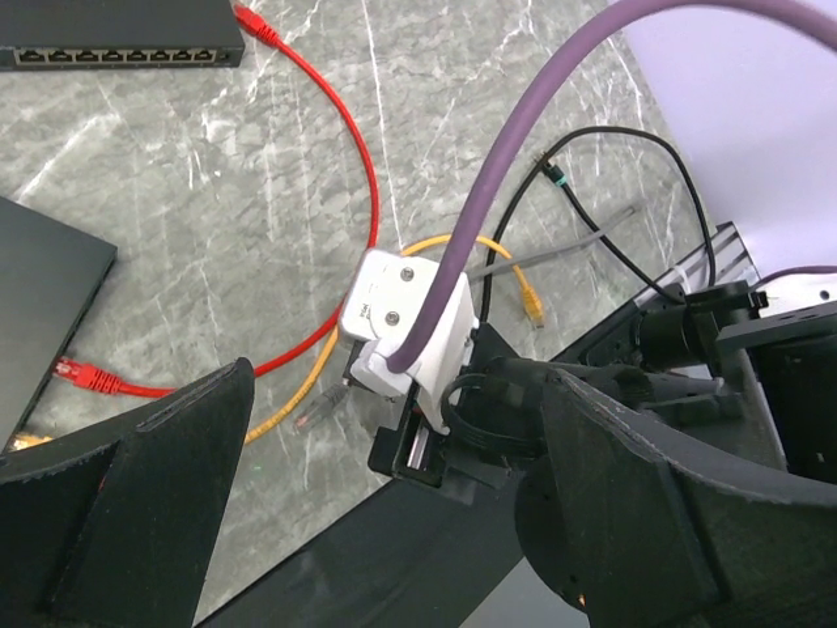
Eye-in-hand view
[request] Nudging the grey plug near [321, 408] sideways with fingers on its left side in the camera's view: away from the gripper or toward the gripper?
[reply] toward the gripper
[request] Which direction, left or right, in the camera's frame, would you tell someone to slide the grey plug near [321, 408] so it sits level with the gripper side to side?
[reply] right
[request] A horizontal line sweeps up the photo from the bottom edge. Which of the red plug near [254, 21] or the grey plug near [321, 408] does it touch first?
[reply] the grey plug
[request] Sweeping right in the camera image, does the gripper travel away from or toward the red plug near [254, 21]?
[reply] away from
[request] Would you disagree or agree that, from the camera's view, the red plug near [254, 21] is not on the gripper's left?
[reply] disagree
